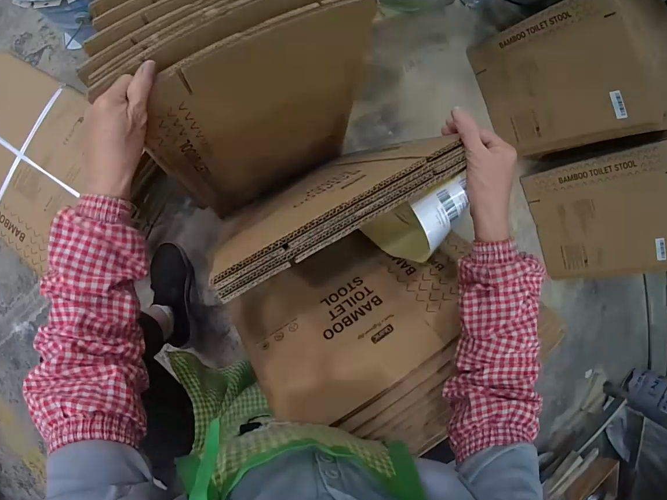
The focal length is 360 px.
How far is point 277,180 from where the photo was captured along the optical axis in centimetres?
72.2

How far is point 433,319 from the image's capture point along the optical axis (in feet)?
1.559

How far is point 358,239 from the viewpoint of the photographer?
627mm

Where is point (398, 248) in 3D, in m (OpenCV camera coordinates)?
(0.106, -0.003, 0.572)

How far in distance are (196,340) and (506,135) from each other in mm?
964

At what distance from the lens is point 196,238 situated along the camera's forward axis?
0.756m

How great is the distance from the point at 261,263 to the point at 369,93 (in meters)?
0.662

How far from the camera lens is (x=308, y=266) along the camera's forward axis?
62.1cm

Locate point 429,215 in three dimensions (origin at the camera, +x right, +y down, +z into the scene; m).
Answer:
(0.105, -0.037, 0.374)

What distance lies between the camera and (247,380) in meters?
0.567

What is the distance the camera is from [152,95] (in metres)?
0.305

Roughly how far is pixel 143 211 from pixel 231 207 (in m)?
0.197

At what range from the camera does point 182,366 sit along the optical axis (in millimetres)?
500

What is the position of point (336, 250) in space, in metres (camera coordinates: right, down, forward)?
(0.005, 0.000, 0.627)

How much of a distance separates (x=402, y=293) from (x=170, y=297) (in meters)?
0.476

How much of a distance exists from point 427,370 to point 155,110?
0.455 metres

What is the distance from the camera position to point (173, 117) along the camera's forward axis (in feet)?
1.182
